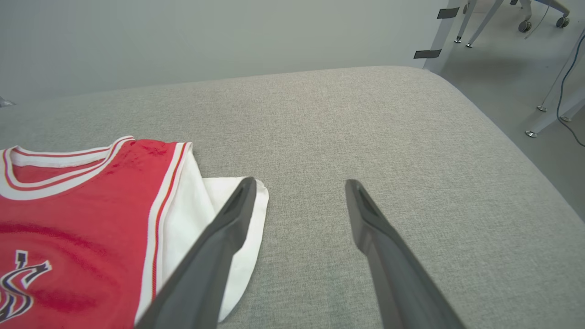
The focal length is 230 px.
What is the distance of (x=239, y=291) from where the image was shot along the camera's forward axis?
0.152 meters

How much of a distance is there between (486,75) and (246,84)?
1.380 m

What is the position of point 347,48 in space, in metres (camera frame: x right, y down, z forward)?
(0.136, -0.282, 0.539)

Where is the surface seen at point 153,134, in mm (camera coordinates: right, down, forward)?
(-166, -35, 266)

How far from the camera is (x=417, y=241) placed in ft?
0.588

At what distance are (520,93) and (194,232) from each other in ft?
4.880

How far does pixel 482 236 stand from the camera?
0.180m

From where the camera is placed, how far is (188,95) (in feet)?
1.087

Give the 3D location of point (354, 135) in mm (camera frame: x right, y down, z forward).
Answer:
(72, -32, 256)

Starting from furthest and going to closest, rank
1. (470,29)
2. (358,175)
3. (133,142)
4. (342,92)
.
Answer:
1. (470,29)
2. (342,92)
3. (133,142)
4. (358,175)

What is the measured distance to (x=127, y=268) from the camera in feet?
0.530

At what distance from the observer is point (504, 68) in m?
1.167

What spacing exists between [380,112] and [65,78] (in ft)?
2.536

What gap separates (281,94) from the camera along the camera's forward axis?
0.321 metres

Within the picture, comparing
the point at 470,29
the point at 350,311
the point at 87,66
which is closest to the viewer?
the point at 350,311

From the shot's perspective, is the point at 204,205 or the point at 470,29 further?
the point at 470,29

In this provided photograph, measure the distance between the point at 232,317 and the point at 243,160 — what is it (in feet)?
0.449

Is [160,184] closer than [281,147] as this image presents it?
Yes

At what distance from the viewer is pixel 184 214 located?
186 millimetres

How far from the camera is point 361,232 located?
3.21 inches

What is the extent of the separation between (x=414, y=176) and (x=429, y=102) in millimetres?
147

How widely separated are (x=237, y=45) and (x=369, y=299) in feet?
1.817

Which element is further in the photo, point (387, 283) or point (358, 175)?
point (358, 175)
